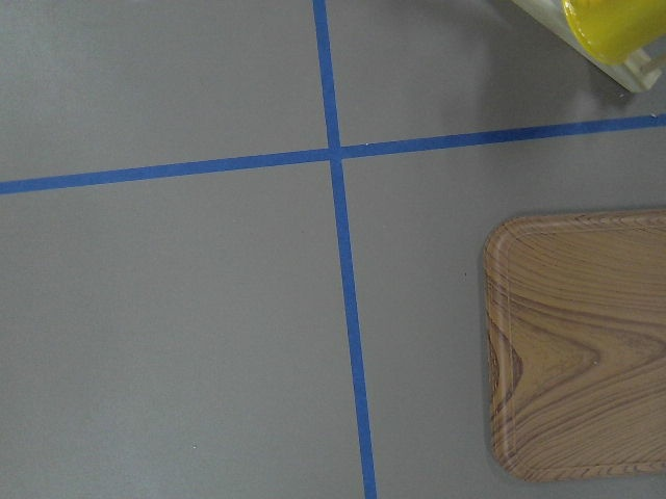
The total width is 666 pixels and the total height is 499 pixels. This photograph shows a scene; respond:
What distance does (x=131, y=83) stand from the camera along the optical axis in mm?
404

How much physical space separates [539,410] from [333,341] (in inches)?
7.08

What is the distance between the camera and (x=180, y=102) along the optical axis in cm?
40.5

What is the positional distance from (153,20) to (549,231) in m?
0.37

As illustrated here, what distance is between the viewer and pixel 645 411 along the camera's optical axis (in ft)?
1.31

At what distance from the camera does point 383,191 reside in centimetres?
40.6

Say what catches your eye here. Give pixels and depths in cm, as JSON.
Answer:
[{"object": "wooden board", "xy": [583, 348], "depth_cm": 39.7}]

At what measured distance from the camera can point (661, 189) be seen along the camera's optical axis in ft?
1.32

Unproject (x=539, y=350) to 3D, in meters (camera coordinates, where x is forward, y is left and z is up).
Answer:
(0.398, -0.170, -0.082)

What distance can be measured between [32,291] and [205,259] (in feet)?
0.49

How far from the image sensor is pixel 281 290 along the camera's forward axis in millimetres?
410

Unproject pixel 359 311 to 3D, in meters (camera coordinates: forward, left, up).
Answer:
(0.410, -0.023, -0.051)

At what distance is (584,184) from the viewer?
404 millimetres

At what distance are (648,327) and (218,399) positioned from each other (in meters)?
0.36

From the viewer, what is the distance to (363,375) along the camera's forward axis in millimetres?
412
